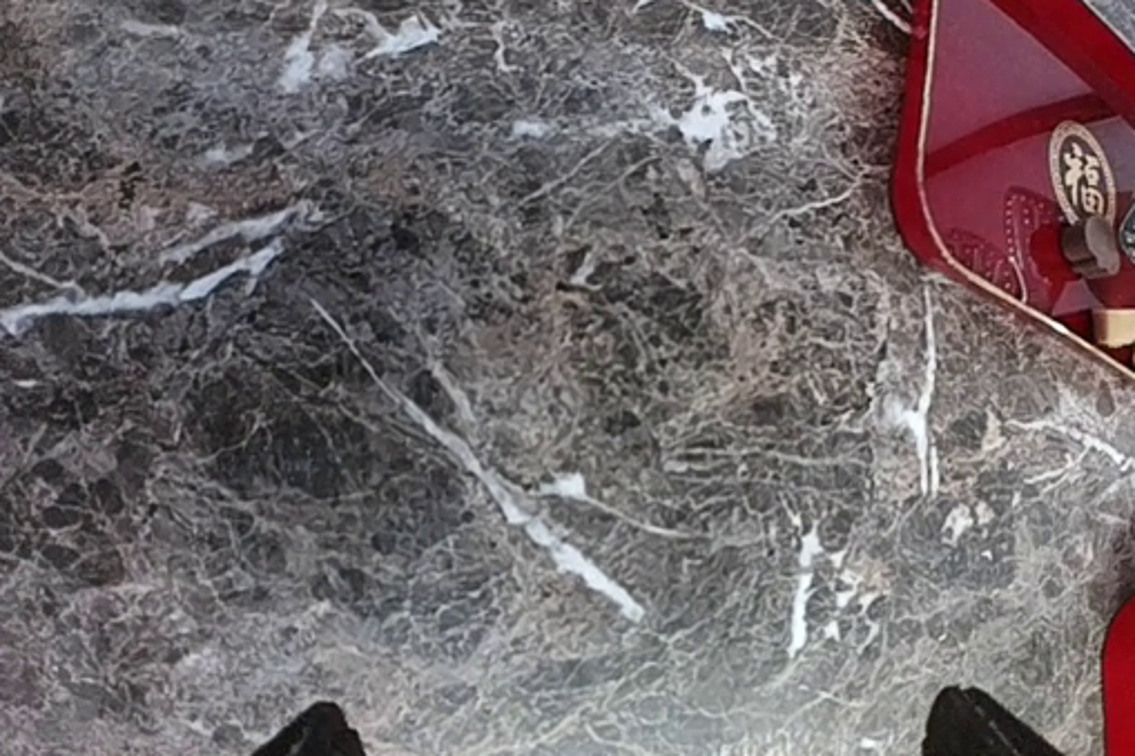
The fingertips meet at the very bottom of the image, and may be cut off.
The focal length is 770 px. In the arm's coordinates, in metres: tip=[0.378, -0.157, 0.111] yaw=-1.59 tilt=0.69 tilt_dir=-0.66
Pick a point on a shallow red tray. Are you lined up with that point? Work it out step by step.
Shallow red tray: pixel (1015, 59)
Where the gripper would land if it went straight down: (476, 603)
Gap right in the image ~ 0.222 m
Gap up in the image ~ 0.192 m
Image right, in the arm's axes = (cos(yaw), sin(yaw)) = (cos(-1.59), sin(-1.59)) = (-0.019, -1.000)
Image up, in the arm's axes = (-sin(yaw), cos(yaw)) = (1.000, -0.019)
Move = gap right * image right + gap up * image up = 0.222 * (-0.019, -1.000) + 0.192 * (1.000, -0.019) = (0.188, -0.226) m
Goal = tip + move = (0.378, -0.157) + (0.188, -0.226) = (0.566, -0.383) m
Length of the move = sqrt(0.188**2 + (-0.226)**2) = 0.294 m
Lined up (within 0.02 m)? 0.294 >= 0.02, so no
